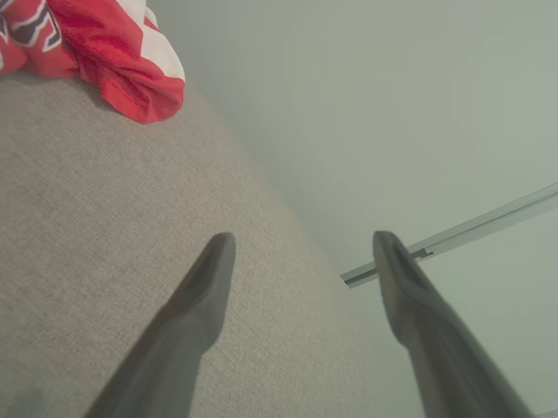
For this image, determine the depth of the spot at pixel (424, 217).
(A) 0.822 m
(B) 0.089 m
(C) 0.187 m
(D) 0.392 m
A
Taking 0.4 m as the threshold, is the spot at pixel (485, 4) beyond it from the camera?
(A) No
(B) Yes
B
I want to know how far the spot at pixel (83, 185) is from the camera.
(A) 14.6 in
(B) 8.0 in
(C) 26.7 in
B
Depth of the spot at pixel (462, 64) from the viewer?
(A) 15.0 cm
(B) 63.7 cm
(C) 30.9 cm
B
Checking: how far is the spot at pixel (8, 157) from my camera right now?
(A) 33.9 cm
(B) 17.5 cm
B
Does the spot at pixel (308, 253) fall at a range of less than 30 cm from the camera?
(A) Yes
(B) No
B
